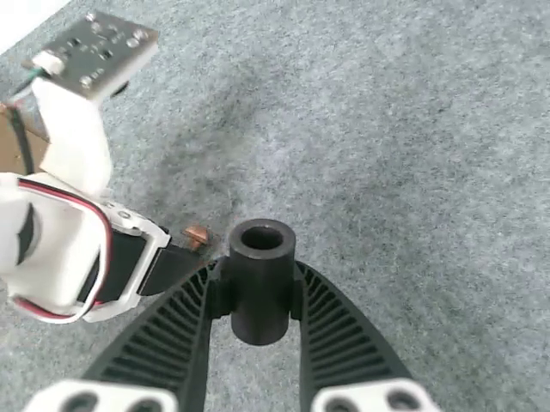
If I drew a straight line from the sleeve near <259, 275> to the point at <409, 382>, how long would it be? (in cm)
The distance of the sleeve near <259, 275> from the point at <409, 382> is about 4.6cm.
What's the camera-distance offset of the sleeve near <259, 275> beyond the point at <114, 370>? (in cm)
How much farther the sleeve near <259, 275> is than the point at <114, 370> from the camera: 3.0cm.
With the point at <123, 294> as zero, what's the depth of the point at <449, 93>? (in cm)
The depth of the point at <449, 93> minus the depth of the point at <123, 294> comes out to 7.2cm.
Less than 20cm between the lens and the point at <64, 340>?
no
